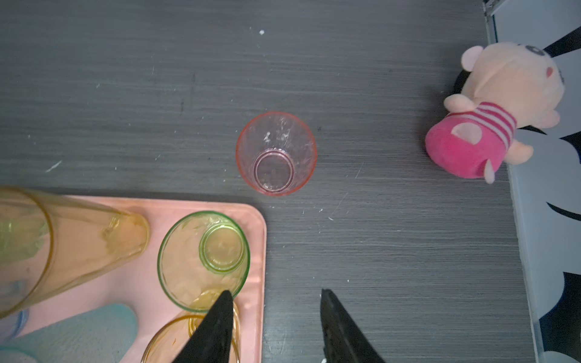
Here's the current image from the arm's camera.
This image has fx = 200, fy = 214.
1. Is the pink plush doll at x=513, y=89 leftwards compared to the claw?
no
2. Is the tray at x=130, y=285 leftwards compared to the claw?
yes
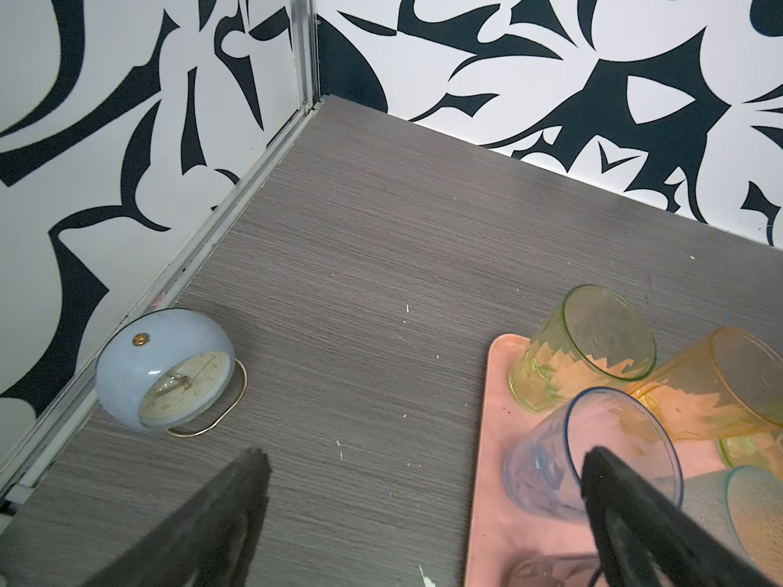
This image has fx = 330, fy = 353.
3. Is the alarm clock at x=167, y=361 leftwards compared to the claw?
yes
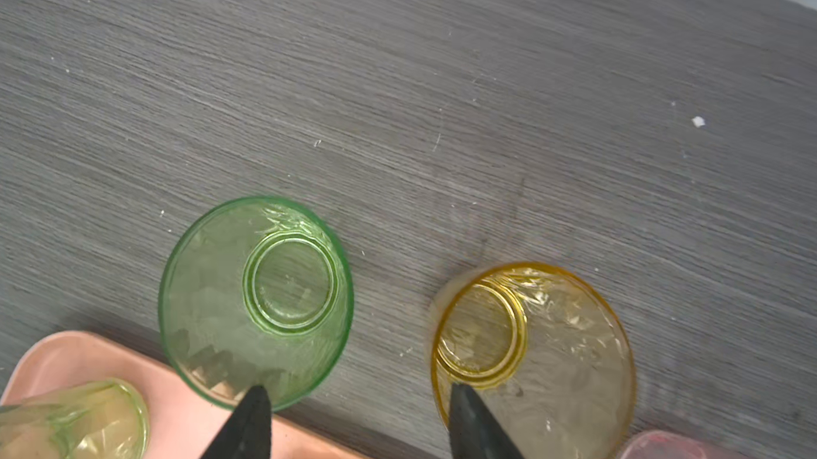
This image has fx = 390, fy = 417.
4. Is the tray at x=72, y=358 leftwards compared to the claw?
yes
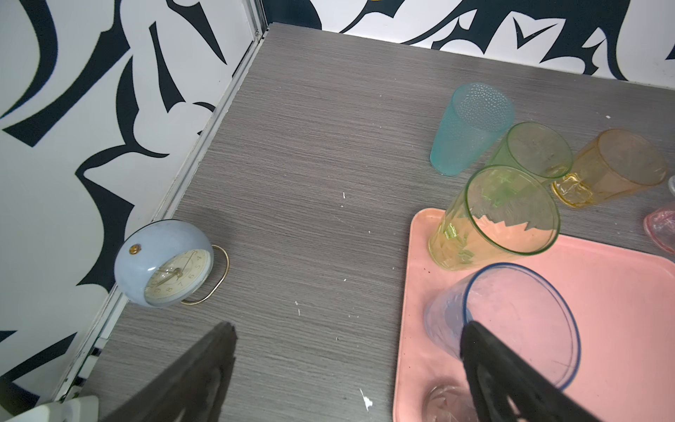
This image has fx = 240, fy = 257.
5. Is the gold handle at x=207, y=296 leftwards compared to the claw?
yes
